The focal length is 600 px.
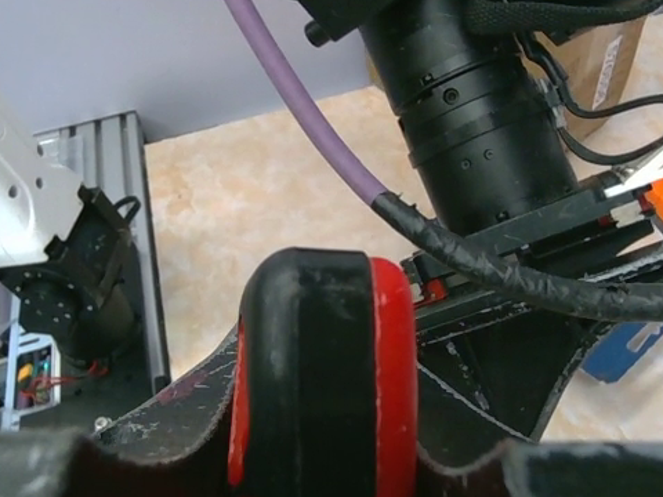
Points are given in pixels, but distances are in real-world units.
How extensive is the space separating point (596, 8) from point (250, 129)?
51.0 cm

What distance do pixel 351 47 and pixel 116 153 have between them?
298mm

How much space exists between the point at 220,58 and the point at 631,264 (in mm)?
600

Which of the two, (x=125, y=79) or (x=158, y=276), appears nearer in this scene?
(x=158, y=276)

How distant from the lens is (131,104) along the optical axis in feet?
2.303

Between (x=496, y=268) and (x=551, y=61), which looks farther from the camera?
(x=551, y=61)

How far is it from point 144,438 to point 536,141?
0.185m

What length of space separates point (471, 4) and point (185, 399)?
0.570ft

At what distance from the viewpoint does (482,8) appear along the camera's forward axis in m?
0.202

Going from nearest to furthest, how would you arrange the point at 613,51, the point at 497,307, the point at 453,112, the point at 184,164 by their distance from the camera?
the point at 497,307, the point at 453,112, the point at 613,51, the point at 184,164

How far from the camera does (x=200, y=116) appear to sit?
740 mm

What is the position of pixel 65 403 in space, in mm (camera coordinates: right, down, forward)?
(-208, 121, 466)

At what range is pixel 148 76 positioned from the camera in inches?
26.82

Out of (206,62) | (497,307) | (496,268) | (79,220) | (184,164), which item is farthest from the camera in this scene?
(206,62)

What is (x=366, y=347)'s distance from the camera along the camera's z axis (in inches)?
2.78

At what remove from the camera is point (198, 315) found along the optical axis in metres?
0.519

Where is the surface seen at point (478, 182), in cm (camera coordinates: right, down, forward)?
(5.4, -2.4, 21.9)

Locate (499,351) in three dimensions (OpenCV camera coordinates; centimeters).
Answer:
(5.7, 3.5, 20.4)

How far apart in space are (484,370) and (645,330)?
28.1 cm

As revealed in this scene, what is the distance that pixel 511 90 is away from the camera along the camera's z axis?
21.7 centimetres

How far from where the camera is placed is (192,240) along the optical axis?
1.883 ft

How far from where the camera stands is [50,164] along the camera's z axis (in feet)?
1.233

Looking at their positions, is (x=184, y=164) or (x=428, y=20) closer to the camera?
(x=428, y=20)
